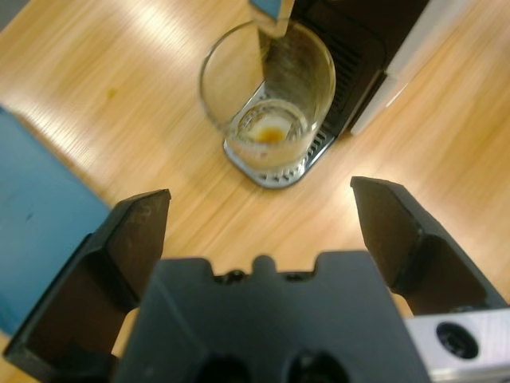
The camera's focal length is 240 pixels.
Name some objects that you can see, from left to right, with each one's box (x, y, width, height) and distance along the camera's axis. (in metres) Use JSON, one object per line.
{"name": "blue board", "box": [0, 107, 109, 227], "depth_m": 0.240}
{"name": "clear drinking glass", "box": [199, 21, 136, 153], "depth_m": 0.198}
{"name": "black coffee machine", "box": [236, 0, 235, 188], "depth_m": 0.105}

